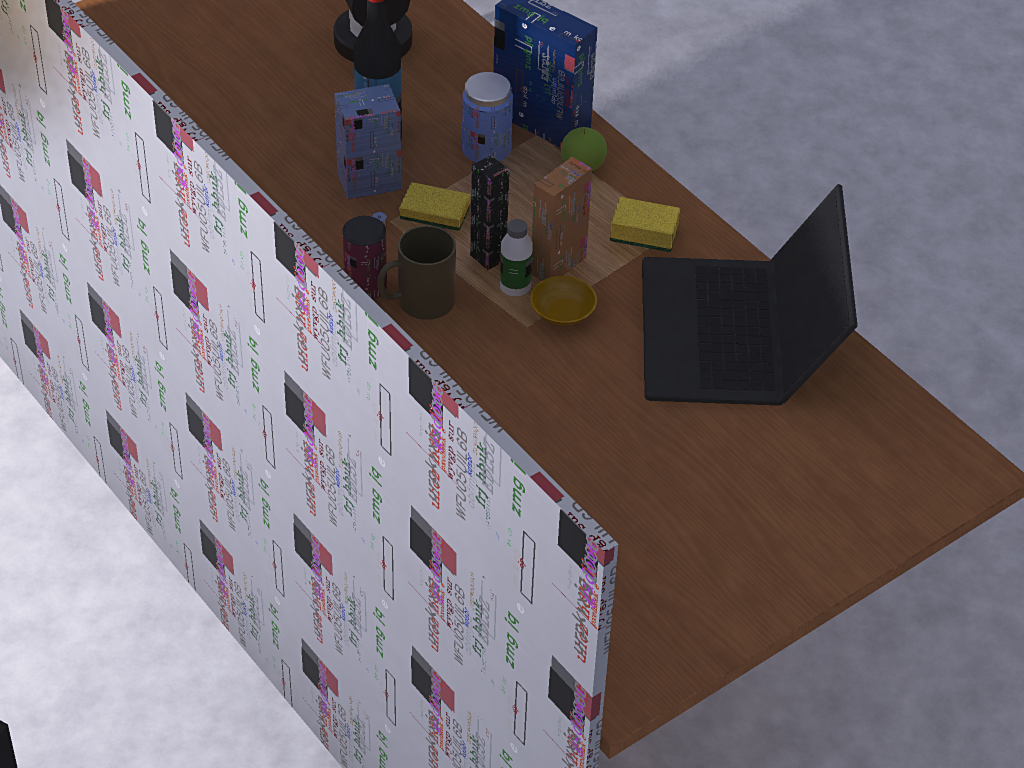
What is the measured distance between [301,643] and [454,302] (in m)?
0.61

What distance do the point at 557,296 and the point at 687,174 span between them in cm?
133.2

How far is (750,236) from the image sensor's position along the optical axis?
4706 mm

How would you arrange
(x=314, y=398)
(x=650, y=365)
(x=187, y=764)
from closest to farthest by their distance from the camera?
1. (x=314, y=398)
2. (x=650, y=365)
3. (x=187, y=764)

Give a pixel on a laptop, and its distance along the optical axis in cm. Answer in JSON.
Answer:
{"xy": [749, 317], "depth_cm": 354.0}

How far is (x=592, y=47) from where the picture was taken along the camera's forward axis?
370.5cm

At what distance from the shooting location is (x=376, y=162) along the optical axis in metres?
3.68

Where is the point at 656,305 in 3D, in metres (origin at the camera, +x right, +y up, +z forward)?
(0.222, 0.120, 3.554)

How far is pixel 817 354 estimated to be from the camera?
3368mm

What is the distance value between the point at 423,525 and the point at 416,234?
615 millimetres

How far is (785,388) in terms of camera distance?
3421 mm

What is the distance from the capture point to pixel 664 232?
3627mm

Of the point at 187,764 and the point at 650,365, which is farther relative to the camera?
the point at 187,764

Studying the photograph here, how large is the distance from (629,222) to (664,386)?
13.02 inches

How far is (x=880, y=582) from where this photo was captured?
126.81 inches

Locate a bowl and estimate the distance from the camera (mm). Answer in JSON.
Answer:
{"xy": [563, 300], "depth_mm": 3567}

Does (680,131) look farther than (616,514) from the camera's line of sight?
Yes

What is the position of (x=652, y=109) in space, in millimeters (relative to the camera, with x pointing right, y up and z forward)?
(302, 590, 4976)

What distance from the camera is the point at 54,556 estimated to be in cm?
408.3
